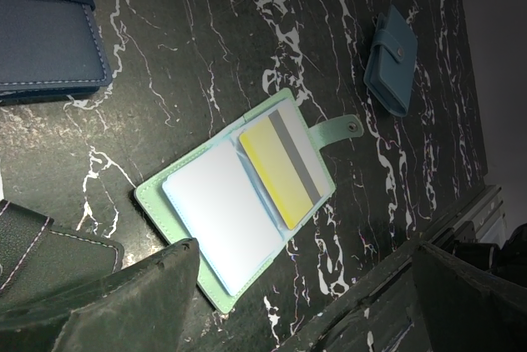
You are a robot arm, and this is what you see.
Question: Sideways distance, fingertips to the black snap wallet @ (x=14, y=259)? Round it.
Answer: In the left-right direction, the black snap wallet @ (x=14, y=259) is displaced from the claw by 12 centimeters to the left.

